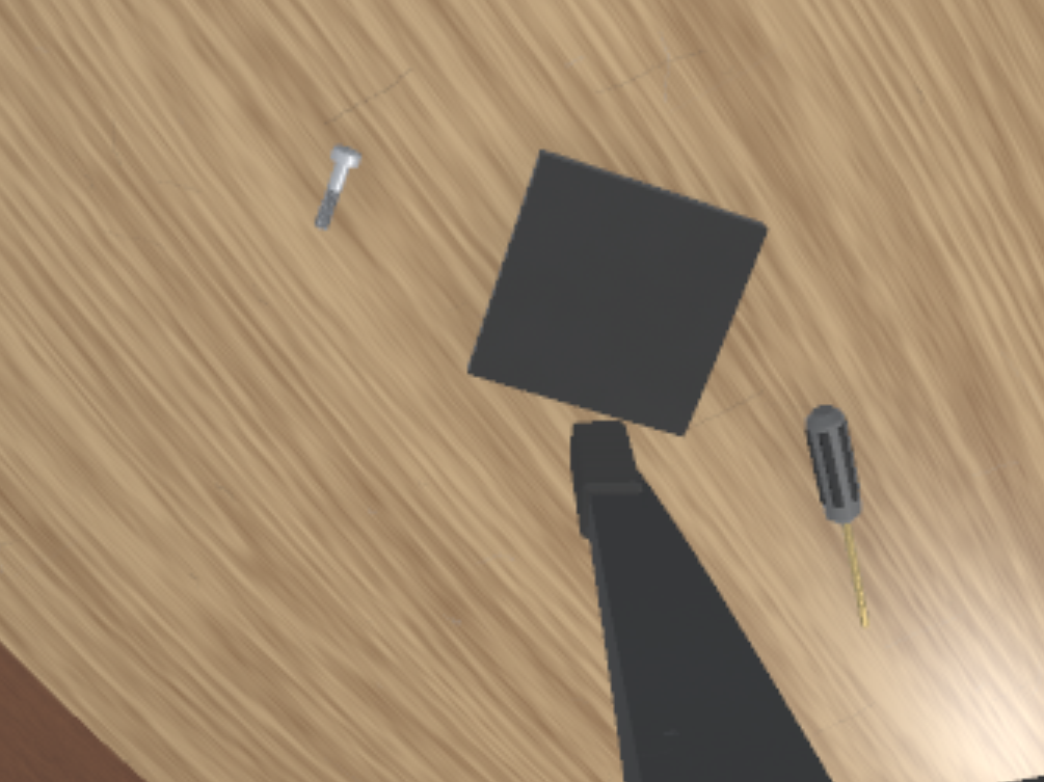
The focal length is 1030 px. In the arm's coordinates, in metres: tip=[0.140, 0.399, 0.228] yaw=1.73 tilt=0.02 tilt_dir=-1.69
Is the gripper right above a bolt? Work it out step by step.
Bolt: pixel (338, 182)
Going straight down, the gripper lands at: (383, 171)
Error right in the picture ~ -0.013 m
Error up in the picture ~ -0.002 m
Picture right, in the arm's axes = (cos(yaw), sin(yaw)) = (cos(1.73), sin(1.73)) = (-0.159, 0.987)
Picture up, in the arm's axes = (-sin(yaw), cos(yaw)) = (-0.987, -0.159)
Move = error right * picture right + error up * picture up = -0.013 * (-0.159, 0.987) + (-0.002) * (-0.987, -0.159) = (0.004, -0.013) m
Goal = tip + move = (0.140, 0.399) + (0.004, -0.013) = (0.144, 0.386) m
Length of the move = sqrt(0.004**2 + (-0.013)**2) = 0.014 m
Lined up (within 0.02 m)? 0.014 < 0.02, so yes
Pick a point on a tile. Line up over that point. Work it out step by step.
Tile: pixel (615, 294)
Going straight down, the gripper lands at: (383, 171)
Error right in the picture ~ 0.075 m
Error up in the picture ~ -0.039 m
Picture right, in the arm's axes = (cos(yaw), sin(yaw)) = (cos(1.73), sin(1.73)) = (-0.159, 0.987)
Picture up, in the arm's axes = (-sin(yaw), cos(yaw)) = (-0.987, -0.159)
Move = error right * picture right + error up * picture up = 0.075 * (-0.159, 0.987) + (-0.039) * (-0.987, -0.159) = (0.027, 0.080) m
Goal = tip + move = (0.140, 0.399) + (0.027, 0.080) = (0.167, 0.479) m
Length of the move = sqrt(0.027**2 + 0.080**2) = 0.084 m
Lined up before the move (within 0.02 m)? 0.084 >= 0.02, so no
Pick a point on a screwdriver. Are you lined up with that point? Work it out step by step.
Screwdriver: pixel (836, 481)
Going straight down, the gripper lands at: (383, 171)
Error right in the picture ~ 0.155 m
Error up in the picture ~ -0.106 m
Picture right, in the arm's axes = (cos(yaw), sin(yaw)) = (cos(1.73), sin(1.73)) = (-0.159, 0.987)
Picture up, in the arm's axes = (-sin(yaw), cos(yaw)) = (-0.987, -0.159)
Move = error right * picture right + error up * picture up = 0.155 * (-0.159, 0.987) + (-0.106) * (-0.987, -0.159) = (0.080, 0.170) m
Goal = tip + move = (0.140, 0.399) + (0.080, 0.170) = (0.220, 0.569) m
Length of the move = sqrt(0.080**2 + 0.170**2) = 0.188 m
Lined up (within 0.02 m)? 0.188 >= 0.02, so no
